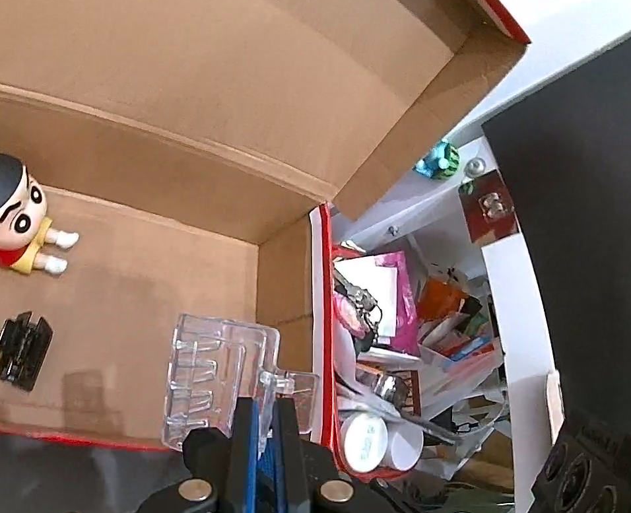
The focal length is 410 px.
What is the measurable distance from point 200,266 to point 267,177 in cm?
11.5

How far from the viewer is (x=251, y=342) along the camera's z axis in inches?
6.02

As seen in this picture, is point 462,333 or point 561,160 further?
point 462,333

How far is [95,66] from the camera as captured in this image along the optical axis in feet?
0.69

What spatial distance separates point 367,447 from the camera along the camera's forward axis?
12.23 inches

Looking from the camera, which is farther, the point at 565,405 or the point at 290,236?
the point at 290,236

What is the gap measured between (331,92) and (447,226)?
305 mm

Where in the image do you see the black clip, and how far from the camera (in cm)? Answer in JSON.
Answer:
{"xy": [23, 354], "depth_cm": 21.2}

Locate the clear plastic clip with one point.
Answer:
(221, 377)

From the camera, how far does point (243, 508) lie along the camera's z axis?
6.7 centimetres

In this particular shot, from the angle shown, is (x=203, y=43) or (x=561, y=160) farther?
(x=561, y=160)

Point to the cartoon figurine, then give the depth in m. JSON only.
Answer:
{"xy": [10, 224], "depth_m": 0.211}

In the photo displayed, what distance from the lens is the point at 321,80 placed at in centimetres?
27.0

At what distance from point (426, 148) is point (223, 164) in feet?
0.51

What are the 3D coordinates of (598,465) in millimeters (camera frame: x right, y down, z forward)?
(94, 61, 94)

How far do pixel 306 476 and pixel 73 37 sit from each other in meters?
0.26

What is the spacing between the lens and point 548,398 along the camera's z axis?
22.2cm

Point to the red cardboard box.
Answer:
(14, 426)

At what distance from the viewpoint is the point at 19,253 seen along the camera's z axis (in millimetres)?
244

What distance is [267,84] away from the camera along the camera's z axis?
26.2cm

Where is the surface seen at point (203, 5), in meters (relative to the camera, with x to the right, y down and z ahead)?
(-0.062, -0.157, 0.208)
